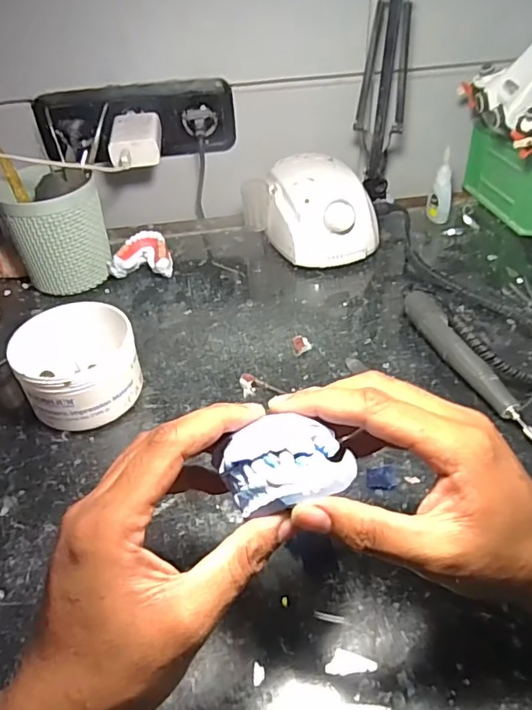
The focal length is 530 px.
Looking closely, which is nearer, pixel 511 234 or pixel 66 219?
pixel 66 219

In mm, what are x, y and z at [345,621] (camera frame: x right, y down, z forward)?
(45, 152, 302)

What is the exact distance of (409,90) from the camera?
25.33 inches

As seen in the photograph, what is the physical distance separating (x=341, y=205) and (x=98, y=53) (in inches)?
12.20

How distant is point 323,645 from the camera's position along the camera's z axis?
29.4cm

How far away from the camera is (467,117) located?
657 mm

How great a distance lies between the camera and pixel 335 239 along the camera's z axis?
1.819ft

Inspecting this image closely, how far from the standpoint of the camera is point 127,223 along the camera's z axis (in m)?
0.667

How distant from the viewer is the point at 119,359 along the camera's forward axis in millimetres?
414

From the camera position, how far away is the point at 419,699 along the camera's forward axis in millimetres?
272

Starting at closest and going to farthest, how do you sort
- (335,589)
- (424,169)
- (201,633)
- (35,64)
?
(201,633) → (335,589) → (35,64) → (424,169)

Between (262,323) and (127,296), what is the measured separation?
0.155 m

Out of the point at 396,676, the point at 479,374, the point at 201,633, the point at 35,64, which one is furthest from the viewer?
the point at 35,64

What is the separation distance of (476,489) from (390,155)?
0.571 metres

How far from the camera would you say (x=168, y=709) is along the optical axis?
27.3cm

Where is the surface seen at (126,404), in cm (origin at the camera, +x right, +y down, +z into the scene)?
(-11.2, 3.9, 42.5)

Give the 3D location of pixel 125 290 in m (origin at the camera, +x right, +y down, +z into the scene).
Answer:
(-0.150, -0.069, 0.567)

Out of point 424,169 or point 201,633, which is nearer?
point 201,633

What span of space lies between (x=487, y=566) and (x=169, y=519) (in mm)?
205

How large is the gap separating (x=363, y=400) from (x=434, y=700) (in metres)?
0.165

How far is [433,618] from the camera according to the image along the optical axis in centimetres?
30.3

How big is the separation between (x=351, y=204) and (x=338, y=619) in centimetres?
39.7
